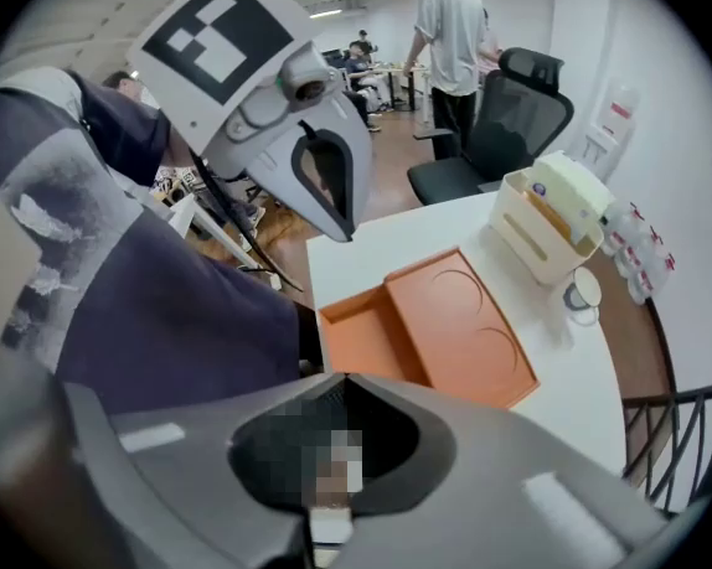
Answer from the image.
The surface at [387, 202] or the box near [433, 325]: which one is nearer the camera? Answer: box near [433, 325]
